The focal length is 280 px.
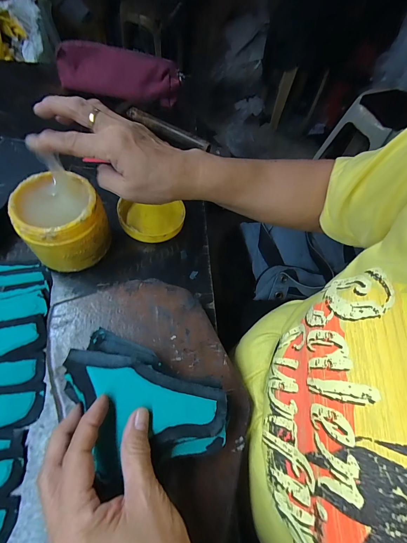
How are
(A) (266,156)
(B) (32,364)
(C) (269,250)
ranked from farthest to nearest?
(A) (266,156), (C) (269,250), (B) (32,364)

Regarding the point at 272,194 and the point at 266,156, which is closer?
the point at 272,194

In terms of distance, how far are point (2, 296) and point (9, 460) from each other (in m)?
0.168

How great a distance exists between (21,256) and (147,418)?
0.274 m

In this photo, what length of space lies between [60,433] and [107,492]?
0.184 feet

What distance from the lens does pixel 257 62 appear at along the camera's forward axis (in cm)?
156.6

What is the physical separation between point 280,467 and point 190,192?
10.22 inches

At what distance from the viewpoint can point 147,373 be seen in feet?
0.785

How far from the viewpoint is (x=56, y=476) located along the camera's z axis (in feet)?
0.606

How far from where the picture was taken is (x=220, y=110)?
1.792 meters

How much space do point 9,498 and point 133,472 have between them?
0.481ft

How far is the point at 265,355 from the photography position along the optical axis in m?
0.325

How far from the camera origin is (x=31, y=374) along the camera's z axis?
288mm

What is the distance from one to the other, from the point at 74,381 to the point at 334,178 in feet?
1.090

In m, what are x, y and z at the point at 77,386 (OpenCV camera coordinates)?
(-0.109, 0.099, 0.237)

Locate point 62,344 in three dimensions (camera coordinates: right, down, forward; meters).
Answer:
(-0.149, 0.077, 0.292)

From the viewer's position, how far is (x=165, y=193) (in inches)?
10.70

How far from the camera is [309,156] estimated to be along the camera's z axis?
5.022 ft

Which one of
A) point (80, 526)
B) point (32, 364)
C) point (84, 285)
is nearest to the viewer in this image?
point (80, 526)

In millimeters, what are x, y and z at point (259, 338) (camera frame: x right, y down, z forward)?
(70, 84, 346)

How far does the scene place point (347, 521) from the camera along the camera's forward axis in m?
0.159

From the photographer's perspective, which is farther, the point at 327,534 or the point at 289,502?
the point at 289,502
